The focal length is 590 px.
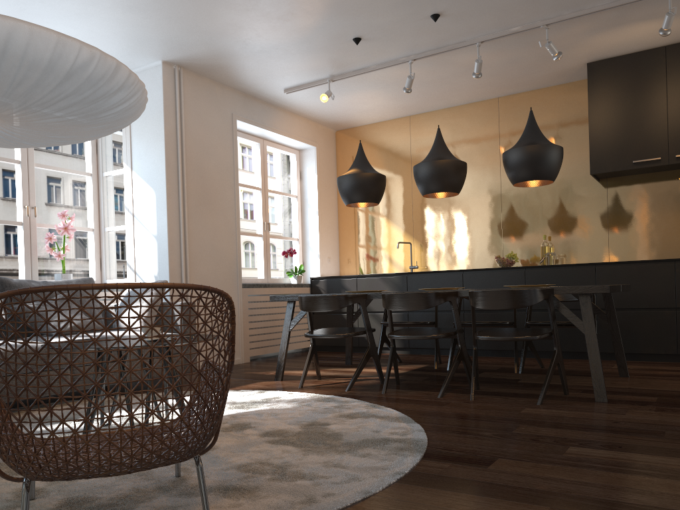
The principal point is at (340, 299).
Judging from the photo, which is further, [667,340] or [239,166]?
[239,166]

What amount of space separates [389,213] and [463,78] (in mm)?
1892

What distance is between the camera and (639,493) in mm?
1889

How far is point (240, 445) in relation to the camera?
2621 mm

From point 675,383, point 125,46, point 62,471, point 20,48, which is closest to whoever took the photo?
point 62,471

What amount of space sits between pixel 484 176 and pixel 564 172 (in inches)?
33.8

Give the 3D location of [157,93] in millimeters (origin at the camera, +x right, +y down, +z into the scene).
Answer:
(-1626, -1837, 5239)

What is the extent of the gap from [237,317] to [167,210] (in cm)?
131

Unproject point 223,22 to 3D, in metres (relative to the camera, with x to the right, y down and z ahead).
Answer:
(-0.89, -2.13, 4.51)

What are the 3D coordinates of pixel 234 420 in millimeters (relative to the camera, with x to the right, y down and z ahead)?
(-565, 653, 3155)

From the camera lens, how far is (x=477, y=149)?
260 inches

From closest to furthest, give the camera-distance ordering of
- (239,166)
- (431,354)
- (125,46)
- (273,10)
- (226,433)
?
(226,433) → (273,10) → (125,46) → (431,354) → (239,166)

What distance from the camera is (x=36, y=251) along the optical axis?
516cm

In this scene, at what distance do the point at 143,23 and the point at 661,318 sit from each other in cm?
487

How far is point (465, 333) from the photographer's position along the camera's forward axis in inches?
236

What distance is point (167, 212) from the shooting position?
5.22 meters

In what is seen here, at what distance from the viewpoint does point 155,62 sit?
5.23 metres

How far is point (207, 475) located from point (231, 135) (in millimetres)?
4436

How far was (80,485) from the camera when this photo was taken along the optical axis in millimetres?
2119

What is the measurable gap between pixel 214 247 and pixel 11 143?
9.60ft

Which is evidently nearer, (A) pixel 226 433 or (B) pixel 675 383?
(A) pixel 226 433

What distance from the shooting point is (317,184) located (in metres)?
7.21

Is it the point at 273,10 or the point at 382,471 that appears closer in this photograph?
the point at 382,471
